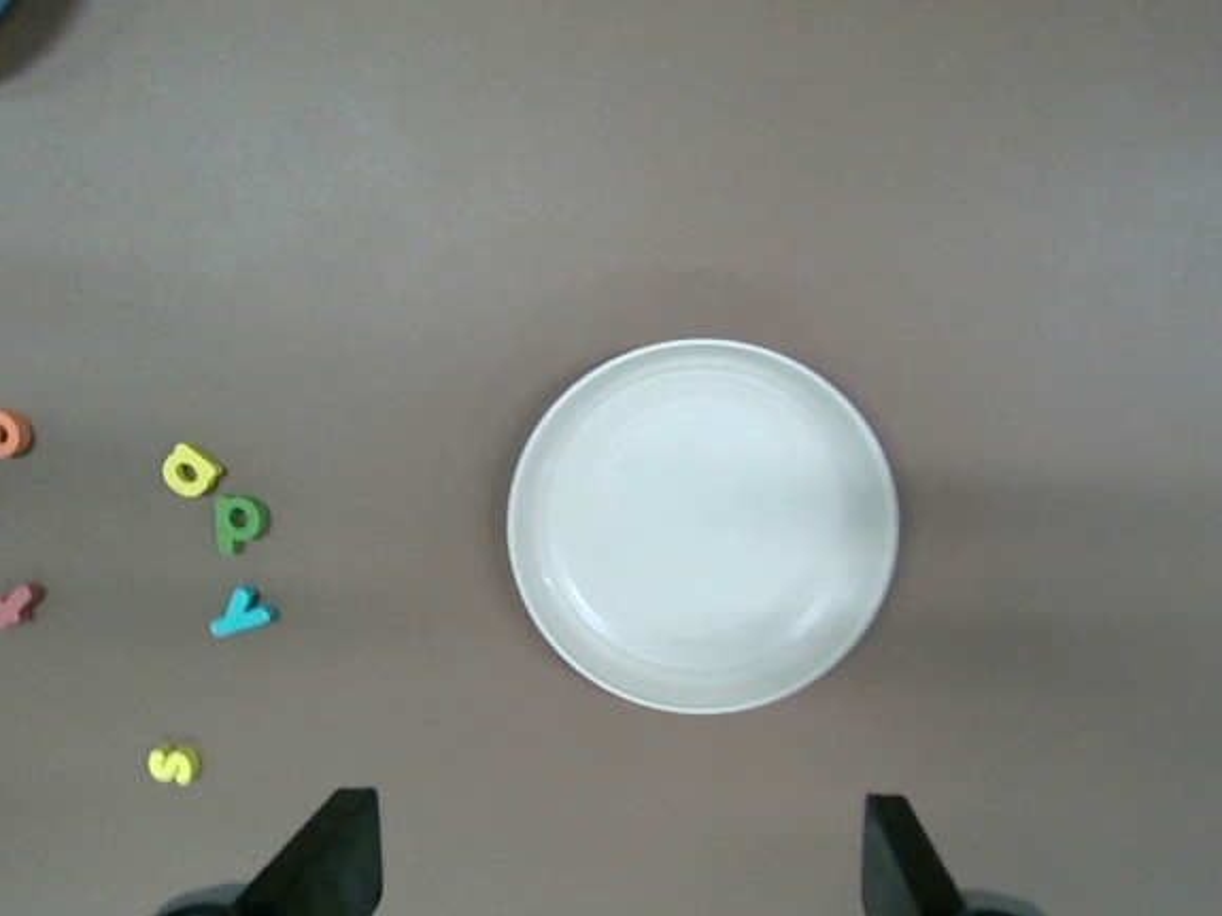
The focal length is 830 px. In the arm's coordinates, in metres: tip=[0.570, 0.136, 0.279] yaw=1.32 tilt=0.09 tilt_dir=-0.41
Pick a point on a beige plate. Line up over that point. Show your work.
Beige plate: pixel (702, 528)
Spot straight below the gripper: (665, 516)
Offset right in the picture ~ 0.019 m
Offset up in the picture ~ -0.006 m
Picture right, in the arm's axes = (cos(yaw), sin(yaw)) = (cos(1.32), sin(1.32)) = (0.248, 0.969)
Picture up, in the arm's axes = (-sin(yaw), cos(yaw)) = (-0.969, 0.248)
Move = offset right * picture right + offset up * picture up = 0.019 * (0.248, 0.969) + (-0.006) * (-0.969, 0.248) = (0.011, 0.017) m
Goal = tip + move = (0.570, 0.136) + (0.011, 0.017) = (0.581, 0.153) m
Distance to move = sqrt(0.011**2 + 0.017**2) = 0.02025 m
Lined up to begin with (within 0.02 m)? 0.02025 >= 0.02, so no
